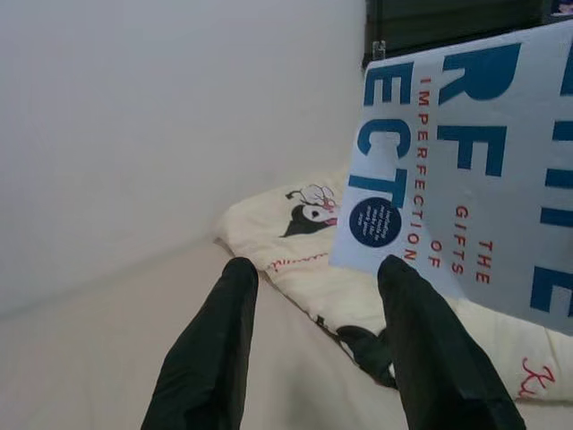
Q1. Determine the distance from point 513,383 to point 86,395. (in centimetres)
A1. 62.0 cm or so.

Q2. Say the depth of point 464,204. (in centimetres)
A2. Depth: 21.7 cm.

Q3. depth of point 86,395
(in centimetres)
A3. Roughly 56.5 cm.

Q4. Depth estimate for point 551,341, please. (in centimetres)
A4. I'd estimate 47.6 cm.

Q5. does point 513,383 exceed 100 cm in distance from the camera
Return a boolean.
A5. false

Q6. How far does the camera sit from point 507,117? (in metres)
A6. It's 0.191 m away.

